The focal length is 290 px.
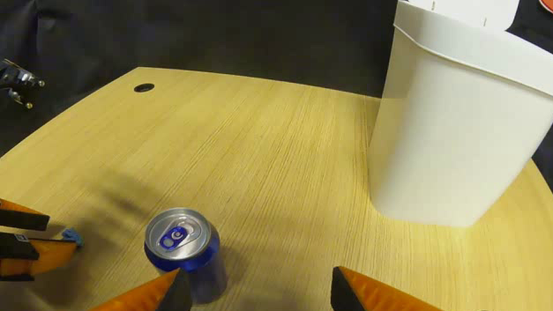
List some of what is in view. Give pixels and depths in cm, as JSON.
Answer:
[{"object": "paper", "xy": [71, 237], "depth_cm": 25.8}, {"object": "white bin", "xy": [461, 124], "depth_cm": 22.3}, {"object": "pop can", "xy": [182, 242], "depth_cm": 17.6}]

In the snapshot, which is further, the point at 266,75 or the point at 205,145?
the point at 266,75

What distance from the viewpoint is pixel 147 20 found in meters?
0.525

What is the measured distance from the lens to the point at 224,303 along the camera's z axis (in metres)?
0.237

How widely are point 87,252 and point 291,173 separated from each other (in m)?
0.294

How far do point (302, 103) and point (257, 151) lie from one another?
0.182 metres

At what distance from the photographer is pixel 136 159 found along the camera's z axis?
39.3 cm

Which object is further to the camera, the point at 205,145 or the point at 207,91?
the point at 207,91

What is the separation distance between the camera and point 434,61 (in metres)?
0.198

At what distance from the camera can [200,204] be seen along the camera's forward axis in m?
0.338

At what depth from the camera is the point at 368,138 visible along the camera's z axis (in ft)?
1.531

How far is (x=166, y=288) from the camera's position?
119mm

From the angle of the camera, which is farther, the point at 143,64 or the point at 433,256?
the point at 143,64

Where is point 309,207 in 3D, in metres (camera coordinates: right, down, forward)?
(0.042, 0.074, 0.347)

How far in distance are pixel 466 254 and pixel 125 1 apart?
32.73 inches

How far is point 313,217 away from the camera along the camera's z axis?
336 millimetres

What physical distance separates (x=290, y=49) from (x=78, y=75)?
1.811ft

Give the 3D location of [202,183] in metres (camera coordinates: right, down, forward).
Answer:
(-0.099, 0.043, 0.366)
